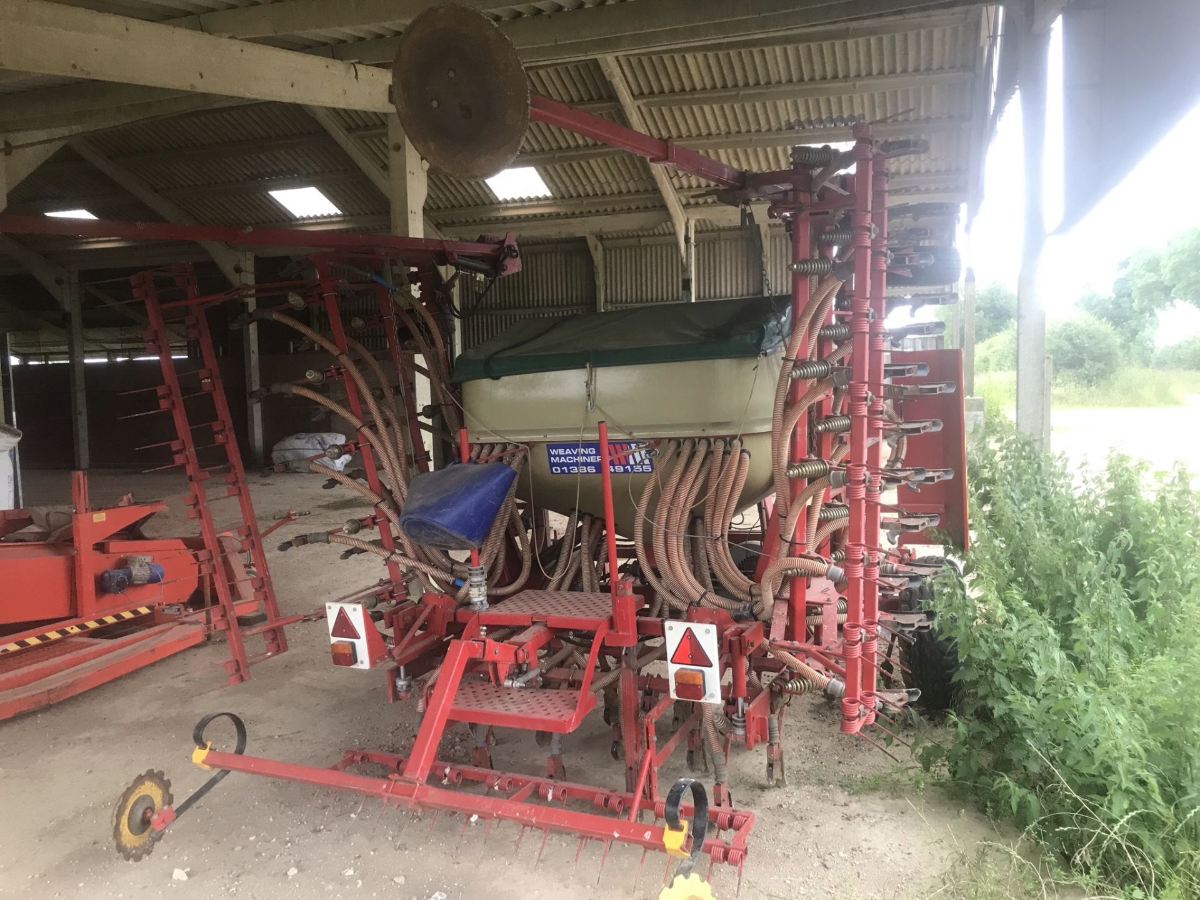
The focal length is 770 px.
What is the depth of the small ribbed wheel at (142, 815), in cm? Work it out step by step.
Edges: (164, 773), (118, 853)
True span ≈ 37.4 cm
Apparent span = √((164 - 118)² + (853 - 773)²) = 92 px
Depth = focal length · true span / apparent span = 770 · 37.4 / 92 = 313.0 cm
